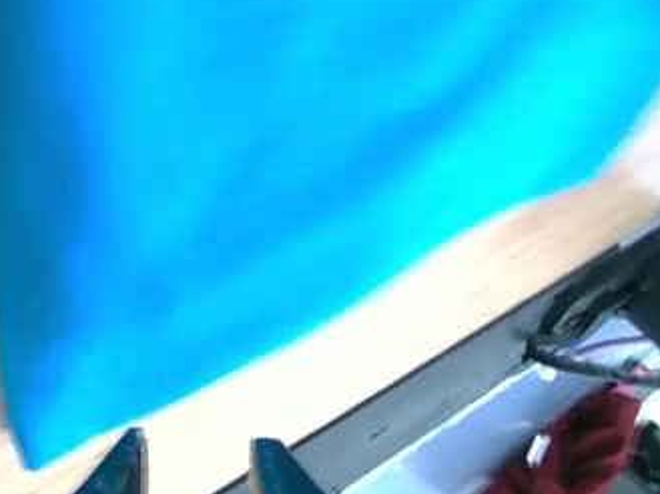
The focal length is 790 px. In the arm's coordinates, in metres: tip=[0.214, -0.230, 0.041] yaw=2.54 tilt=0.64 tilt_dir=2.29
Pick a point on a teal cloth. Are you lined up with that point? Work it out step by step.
Teal cloth: pixel (275, 117)
Spot straight below the gripper: (119, 335)
Error right in the image ≈ 0.037 m
Error up in the image ≈ 0.038 m
Image right, in the arm's axes = (cos(yaw), sin(yaw)) = (cos(2.54), sin(2.54)) = (-0.824, 0.566)
Image up, in the arm's axes = (-sin(yaw), cos(yaw)) = (-0.566, -0.824)
Move = error right × image right + error up × image up = 0.037 × (-0.824, 0.566) + 0.038 × (-0.566, -0.824) = (-0.052, -0.010) m
Target = tip + move = (0.214, -0.230) + (-0.052, -0.010) = (0.162, -0.240) m
Distance to move = √((-0.052)² + (-0.010)²) = 0.053 m
Lined up (within 0.02 m)? 0.053 ≥ 0.02, so no
